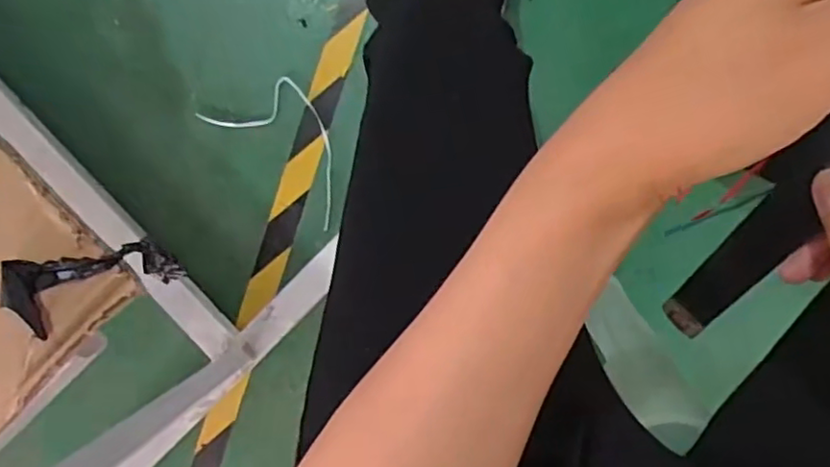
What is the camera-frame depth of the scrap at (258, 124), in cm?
88.6
